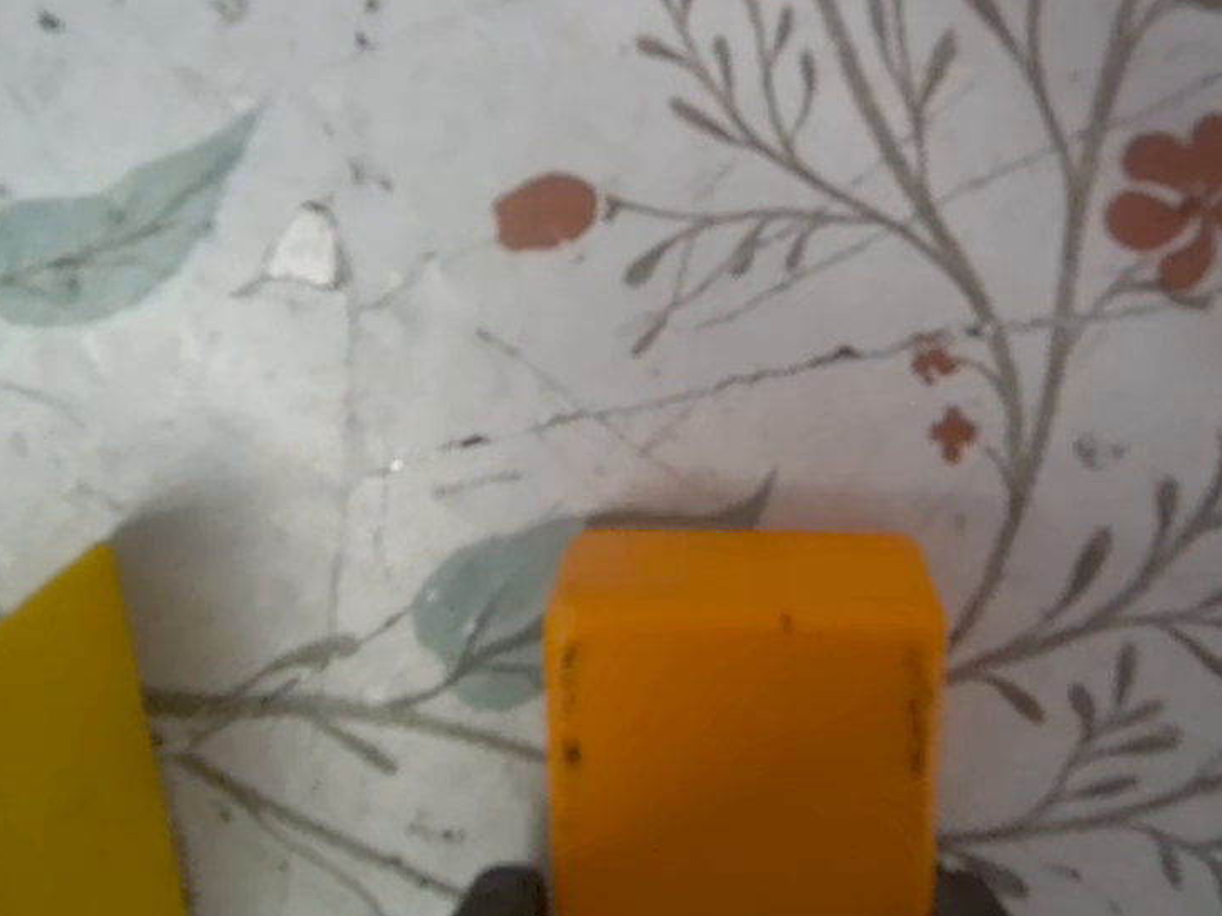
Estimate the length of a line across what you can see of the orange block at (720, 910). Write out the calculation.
True span ≈ 2.8 cm
Edge pixels: (555, 908), (928, 913)
Apparent span = √((928 − 555)² + (913 − 908)²) = 373 px
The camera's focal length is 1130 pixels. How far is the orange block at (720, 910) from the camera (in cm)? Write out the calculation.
Depth = focal length × true span / apparent span = 1130 × 2.8 / 373 = 8.5 cm
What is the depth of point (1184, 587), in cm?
9.4
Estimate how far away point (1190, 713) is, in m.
0.097
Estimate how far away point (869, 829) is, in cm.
8.2
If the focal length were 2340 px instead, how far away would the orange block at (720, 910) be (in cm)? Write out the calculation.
Depth = focal length × true span / apparent span = 2340 × 2.8 / 373 = 17.6 cm
